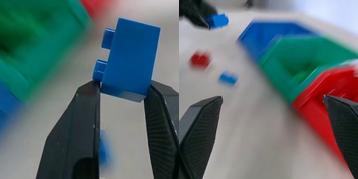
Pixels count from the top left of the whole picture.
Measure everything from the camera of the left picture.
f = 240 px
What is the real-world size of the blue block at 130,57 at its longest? Around 34 mm
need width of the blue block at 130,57 Around 19 mm
